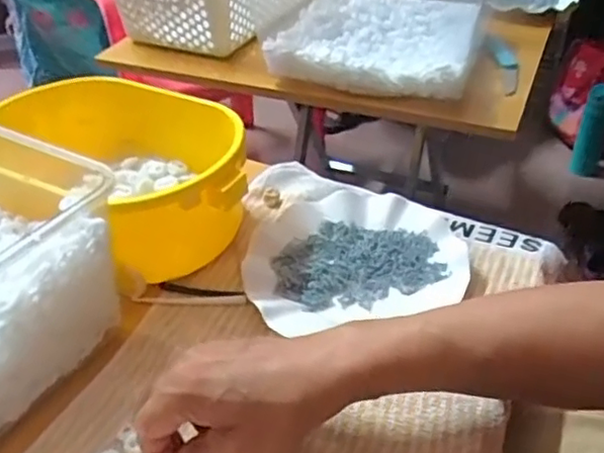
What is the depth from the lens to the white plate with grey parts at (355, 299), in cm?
54.6
